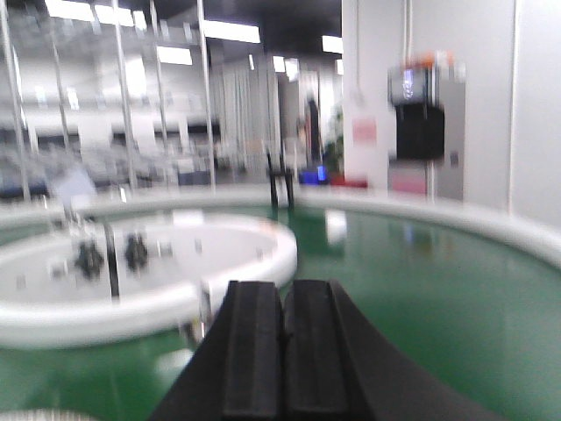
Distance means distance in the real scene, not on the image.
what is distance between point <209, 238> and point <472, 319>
0.688 m

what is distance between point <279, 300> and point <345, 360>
0.026 m

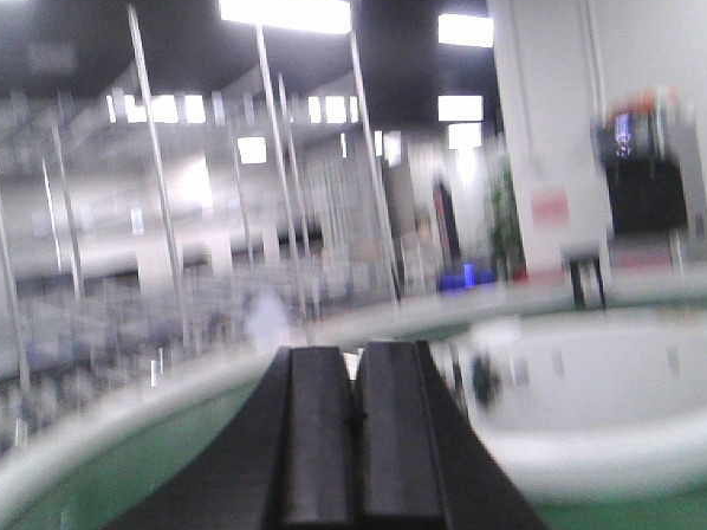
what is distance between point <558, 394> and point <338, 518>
1.111 m

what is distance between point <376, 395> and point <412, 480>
0.018 m

